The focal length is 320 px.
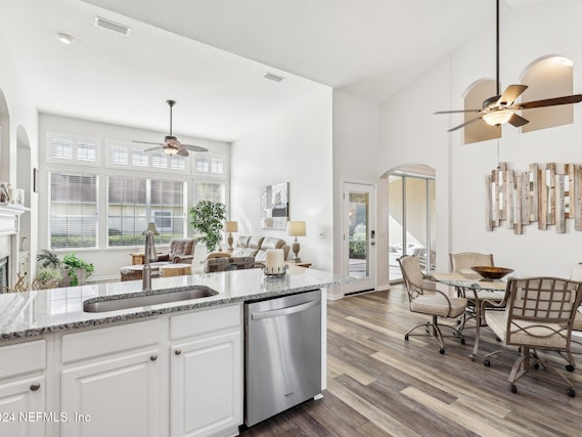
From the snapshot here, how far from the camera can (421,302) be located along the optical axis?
3479mm

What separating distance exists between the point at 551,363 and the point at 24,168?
801 cm

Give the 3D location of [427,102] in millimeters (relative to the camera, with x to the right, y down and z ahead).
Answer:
(2375, -2012, 5430)

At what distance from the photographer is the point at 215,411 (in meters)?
1.92

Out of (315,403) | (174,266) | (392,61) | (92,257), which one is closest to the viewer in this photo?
(315,403)

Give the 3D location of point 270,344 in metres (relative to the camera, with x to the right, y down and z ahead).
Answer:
(-0.13, 0.82, 2.09)

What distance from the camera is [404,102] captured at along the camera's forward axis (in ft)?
18.9

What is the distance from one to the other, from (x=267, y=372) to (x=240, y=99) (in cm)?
530

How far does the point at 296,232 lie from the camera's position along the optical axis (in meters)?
5.74

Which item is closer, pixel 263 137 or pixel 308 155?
pixel 308 155

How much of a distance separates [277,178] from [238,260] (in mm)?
4102

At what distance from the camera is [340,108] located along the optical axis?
5688 mm

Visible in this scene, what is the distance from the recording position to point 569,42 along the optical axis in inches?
153

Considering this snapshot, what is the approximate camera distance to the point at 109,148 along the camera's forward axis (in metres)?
7.51

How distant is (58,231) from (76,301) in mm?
6491

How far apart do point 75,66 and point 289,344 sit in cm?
520

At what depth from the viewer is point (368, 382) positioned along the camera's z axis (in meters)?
2.71

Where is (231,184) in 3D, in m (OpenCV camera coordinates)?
(-1.67, -0.96, 9.13)

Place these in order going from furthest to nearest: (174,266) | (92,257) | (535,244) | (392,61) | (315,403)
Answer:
(92,257), (174,266), (392,61), (535,244), (315,403)

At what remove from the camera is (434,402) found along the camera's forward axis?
238cm

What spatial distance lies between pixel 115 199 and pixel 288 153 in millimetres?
4286

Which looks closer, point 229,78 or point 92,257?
point 229,78

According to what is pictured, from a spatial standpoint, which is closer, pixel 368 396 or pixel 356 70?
pixel 368 396
